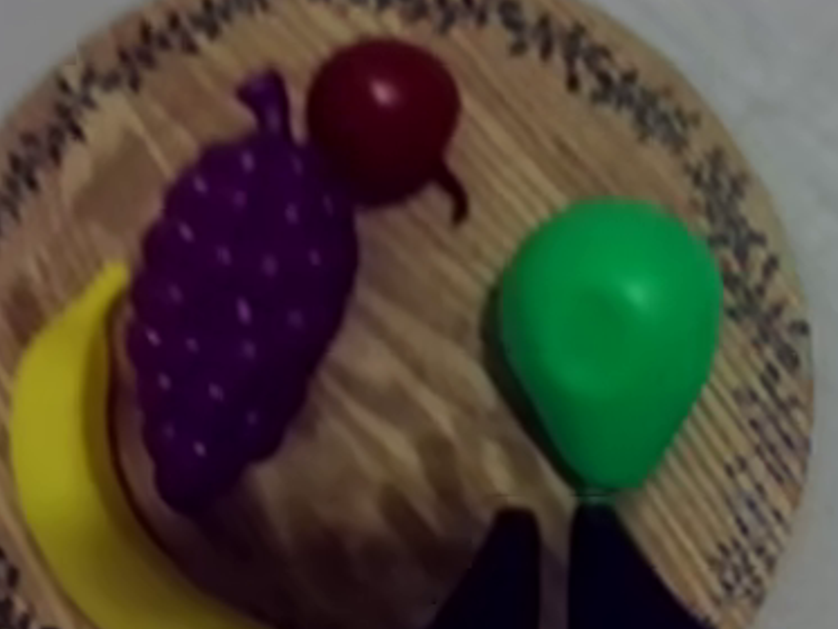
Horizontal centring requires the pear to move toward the left.
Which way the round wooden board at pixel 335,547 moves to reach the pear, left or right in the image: right.
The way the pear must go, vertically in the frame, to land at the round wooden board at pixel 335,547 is down.
